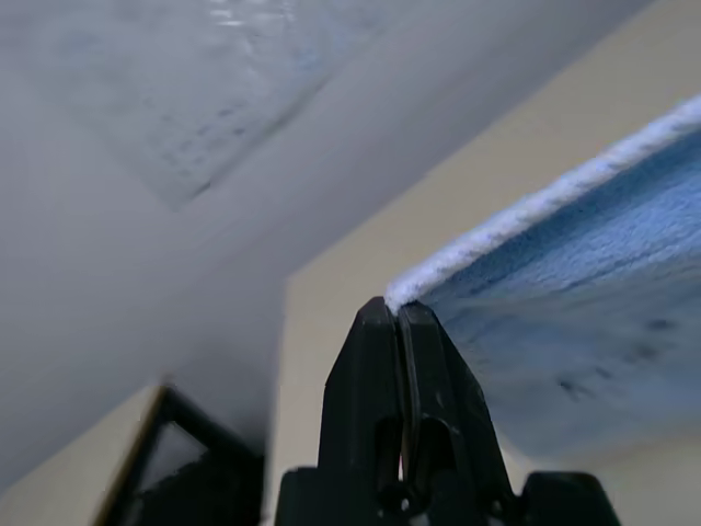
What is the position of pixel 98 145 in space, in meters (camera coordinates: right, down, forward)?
(-0.591, -0.285, 1.010)

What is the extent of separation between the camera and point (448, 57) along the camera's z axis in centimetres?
96.3

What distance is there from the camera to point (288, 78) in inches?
37.84

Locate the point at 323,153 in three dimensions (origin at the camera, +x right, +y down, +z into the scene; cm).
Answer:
(-6.3, -27.3, 105.1)

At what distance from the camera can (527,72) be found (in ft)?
3.261

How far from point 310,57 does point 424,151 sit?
34.5cm

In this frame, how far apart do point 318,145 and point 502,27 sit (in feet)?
1.581

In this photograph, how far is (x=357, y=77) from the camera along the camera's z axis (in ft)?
3.180

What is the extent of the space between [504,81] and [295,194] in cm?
56.5

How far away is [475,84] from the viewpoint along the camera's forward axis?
3.272ft

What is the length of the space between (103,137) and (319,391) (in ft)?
2.719

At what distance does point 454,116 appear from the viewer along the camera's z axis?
1029mm

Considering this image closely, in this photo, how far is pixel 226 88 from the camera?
3.164ft

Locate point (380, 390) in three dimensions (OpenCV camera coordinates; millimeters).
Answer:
(6, 23, 81)

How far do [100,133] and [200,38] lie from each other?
0.326 metres

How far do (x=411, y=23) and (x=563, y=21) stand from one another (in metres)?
0.341

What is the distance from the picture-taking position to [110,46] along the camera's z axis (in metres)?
0.912

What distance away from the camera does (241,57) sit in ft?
3.068
